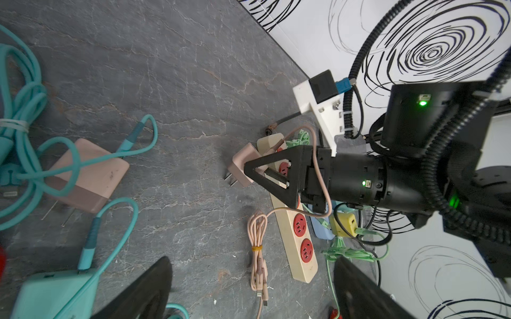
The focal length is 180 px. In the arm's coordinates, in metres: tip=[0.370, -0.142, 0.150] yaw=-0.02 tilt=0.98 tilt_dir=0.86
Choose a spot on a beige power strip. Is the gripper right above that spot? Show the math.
Beige power strip: at (299, 247)
Where the gripper would land: (165, 233)
Offset right in the image ≈ 0.215 m
Offset up in the image ≈ -0.040 m
Image right, in the arm's axes = (cos(yaw), sin(yaw)) = (cos(-0.02), sin(-0.02)) = (1.000, -0.020)
Image up, in the arm's axes = (-sin(yaw), cos(yaw)) = (0.020, 1.000)
Move = offset right × image right + offset up × image up = 0.215 × (1.000, -0.020) + (-0.040) × (0.020, 1.000) = (0.214, -0.044) m
New position = tip + move = (0.370, -0.142) + (0.214, -0.044) = (0.584, -0.186) m
Length of the move = √(0.214² + (-0.044)²) = 0.218 m
Lined up (within 0.02 m)? 0.218 ≥ 0.02, so no
